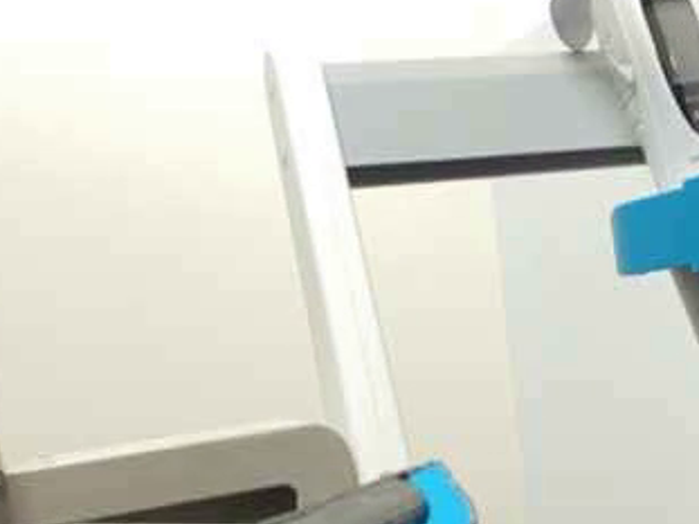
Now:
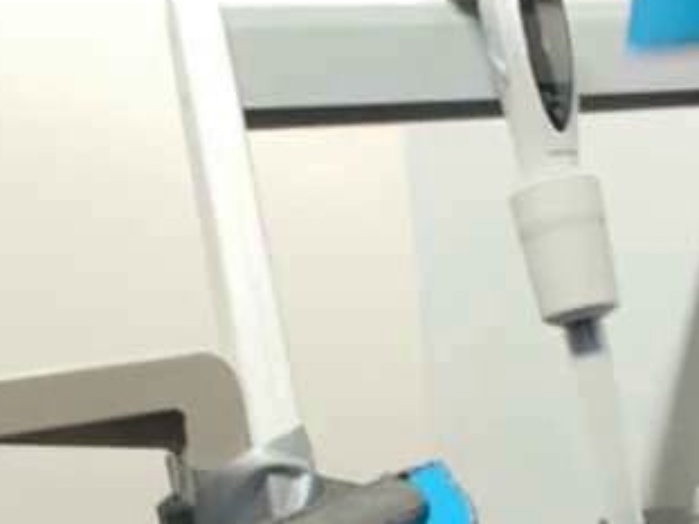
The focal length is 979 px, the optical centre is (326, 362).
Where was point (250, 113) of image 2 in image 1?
[354, 171]
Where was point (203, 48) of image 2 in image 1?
[304, 105]
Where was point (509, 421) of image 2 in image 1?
[610, 475]
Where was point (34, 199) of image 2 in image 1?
[113, 247]
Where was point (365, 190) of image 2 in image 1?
[441, 230]
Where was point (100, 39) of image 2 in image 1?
[176, 88]
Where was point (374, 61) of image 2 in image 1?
[479, 112]
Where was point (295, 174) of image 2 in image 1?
[370, 216]
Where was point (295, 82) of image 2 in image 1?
[398, 136]
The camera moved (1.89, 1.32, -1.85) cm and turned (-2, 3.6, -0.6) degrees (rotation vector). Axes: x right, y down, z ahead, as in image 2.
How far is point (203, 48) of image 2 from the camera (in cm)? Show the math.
Same point in image 1: (304, 105)
Lens distortion: small
With the camera's turn undone = (304, 105) rotated by (2, -3.6, 0.6) degrees = (245, 67)
Parallax in x = 245 - 203 = 42 px
Pixels from centre = 245 - 326 = -81 px
Depth = (focal length * move right - pixels from centre * move ahead) / parallax = (979 * 1.89 - (-81) * (-1.85)) / 42 = (1850.31 - 149.85) / 42 = 1700.46 / 42 = 40.5 cm
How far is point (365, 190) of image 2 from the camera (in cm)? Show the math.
Same point in image 1: (441, 230)
Lens distortion: small
With the camera's turn undone = (441, 230) rotated by (2, -3.6, 0.6) degrees = (381, 197)
Parallax in x = 381 - 365 = 16 px
Pixels from centre = 381 - 326 = 55 px
Depth = (focal length * move right - pixels from centre * move ahead) / parallax = (979 * 1.89 - 55 * (-1.85)) / 16 = (1850.31 - (-101.75)) / 16 = 1952.06 / 16 = 122.0 cm
